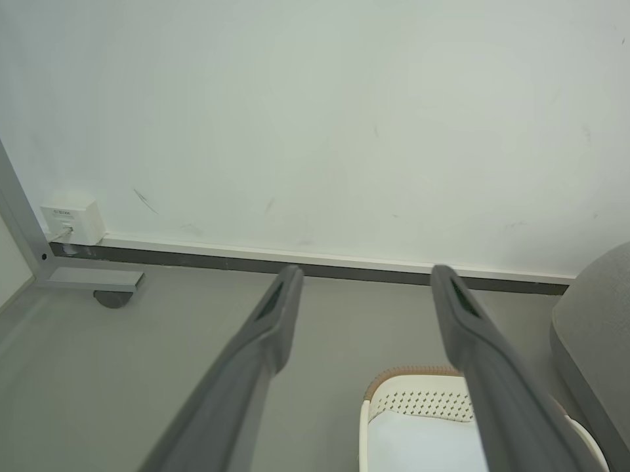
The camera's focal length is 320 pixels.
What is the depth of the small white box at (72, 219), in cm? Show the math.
Real size ≈ 9.3 cm
Edge pixels: (68, 201), (78, 244)
Size in pixels = √((78 - 68)² + (244 - 201)²) = 44 px
Distance from the camera = focal length · real size / size in pixels = 320 · 9.3 / 44 = 67.6 cm
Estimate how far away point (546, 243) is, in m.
0.799
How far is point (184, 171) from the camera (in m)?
0.645
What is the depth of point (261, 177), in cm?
66.2
